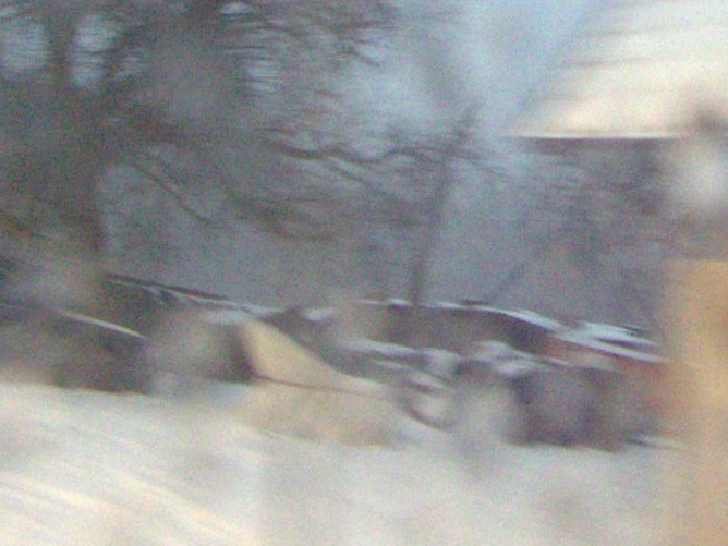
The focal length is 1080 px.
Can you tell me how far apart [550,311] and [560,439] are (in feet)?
14.8

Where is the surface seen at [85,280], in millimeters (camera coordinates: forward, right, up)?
(15942, -3673, -120)

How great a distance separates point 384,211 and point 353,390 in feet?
7.05

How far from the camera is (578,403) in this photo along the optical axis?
13.9 metres

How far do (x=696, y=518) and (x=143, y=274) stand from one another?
43.8 feet

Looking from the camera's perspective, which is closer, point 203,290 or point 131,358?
point 131,358

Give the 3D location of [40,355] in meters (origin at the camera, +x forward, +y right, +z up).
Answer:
(12.82, -3.42, -0.90)

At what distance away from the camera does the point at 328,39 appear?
3.69 meters

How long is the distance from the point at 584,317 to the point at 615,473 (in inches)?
387

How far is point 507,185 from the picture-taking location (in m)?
17.4

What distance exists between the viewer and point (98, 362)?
13297mm

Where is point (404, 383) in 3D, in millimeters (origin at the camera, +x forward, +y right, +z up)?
(12871, 514, -1256)

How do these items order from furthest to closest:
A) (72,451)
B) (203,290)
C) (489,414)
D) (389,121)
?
(203,290), (489,414), (72,451), (389,121)

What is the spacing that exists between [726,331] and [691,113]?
1223 millimetres

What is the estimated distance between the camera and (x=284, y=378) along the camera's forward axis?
34.8ft

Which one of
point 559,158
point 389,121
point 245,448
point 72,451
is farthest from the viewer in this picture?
point 245,448

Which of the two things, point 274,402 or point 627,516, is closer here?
point 627,516

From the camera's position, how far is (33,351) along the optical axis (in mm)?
12764

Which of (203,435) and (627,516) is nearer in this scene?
(627,516)

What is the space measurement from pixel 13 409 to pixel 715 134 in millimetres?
6761

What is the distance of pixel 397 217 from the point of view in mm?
11877

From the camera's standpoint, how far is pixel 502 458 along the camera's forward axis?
35.8 feet

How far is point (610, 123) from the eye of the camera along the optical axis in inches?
219
